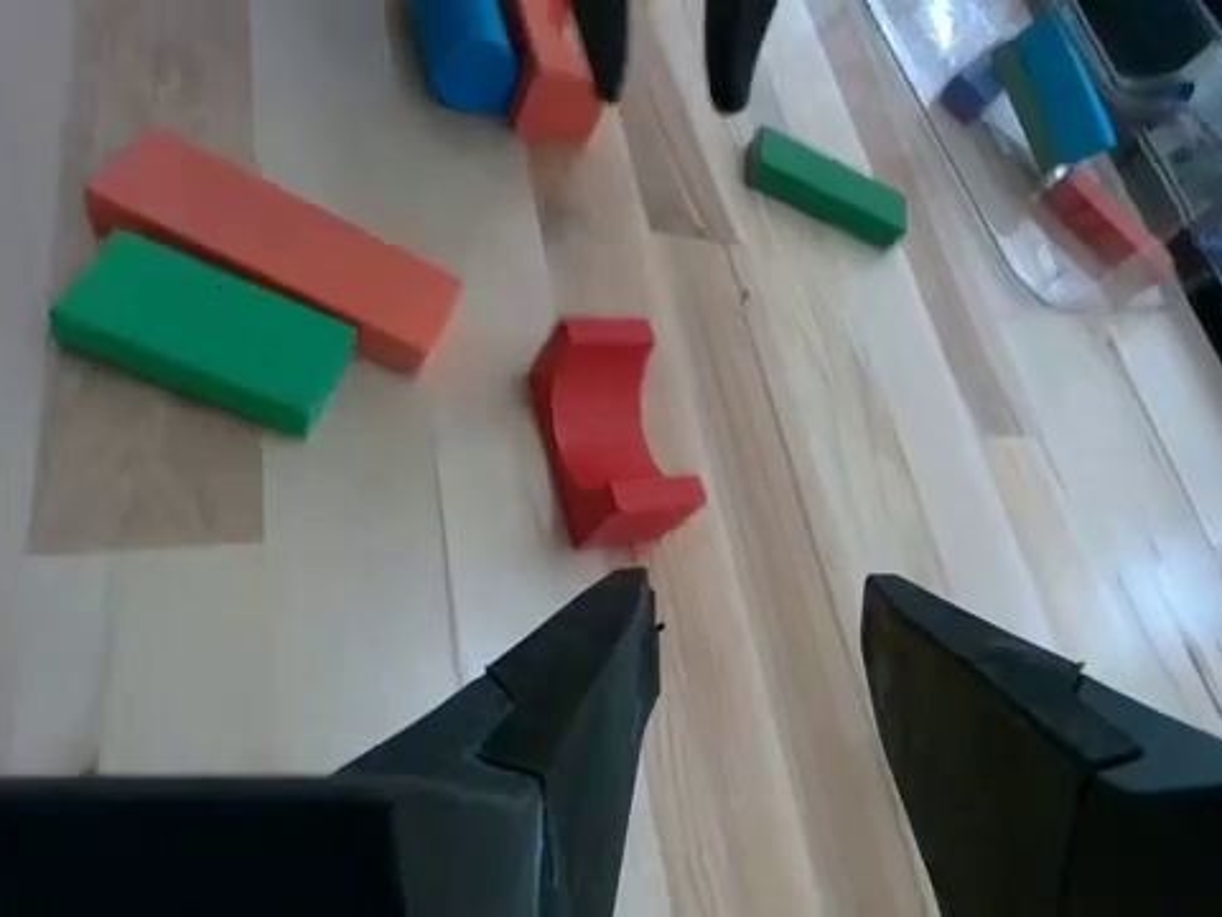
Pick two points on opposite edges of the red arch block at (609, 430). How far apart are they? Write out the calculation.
Real size ≈ 6.5 cm
Edge pixels: (574, 319), (645, 540)
Apparent size = sqrt((645 - 574)^2 + (540 - 319)^2) = 232 px
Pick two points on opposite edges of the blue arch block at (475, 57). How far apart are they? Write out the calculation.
Real size ≈ 3.1 cm
Edge pixels: (421, 57), (515, 57)
Apparent size = 515 - 421 = 94 px
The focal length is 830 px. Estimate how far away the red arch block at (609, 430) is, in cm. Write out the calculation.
Depth = focal length * real size / apparent size = 830 * 6.5 / 232 = 23.3 cm
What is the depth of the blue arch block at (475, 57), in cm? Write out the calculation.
Depth = focal length * real size / apparent size = 830 * 3.1 / 94 = 27.4 cm
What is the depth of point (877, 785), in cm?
24.5
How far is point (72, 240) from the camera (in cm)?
20.8
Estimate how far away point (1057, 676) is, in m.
0.073
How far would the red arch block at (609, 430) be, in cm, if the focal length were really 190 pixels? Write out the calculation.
Depth = focal length * real size / apparent size = 190 * 6.5 / 232 = 5.3 cm
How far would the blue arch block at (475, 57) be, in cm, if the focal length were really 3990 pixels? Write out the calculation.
Depth = focal length * real size / apparent size = 3990 * 3.1 / 94 = 131.6 cm
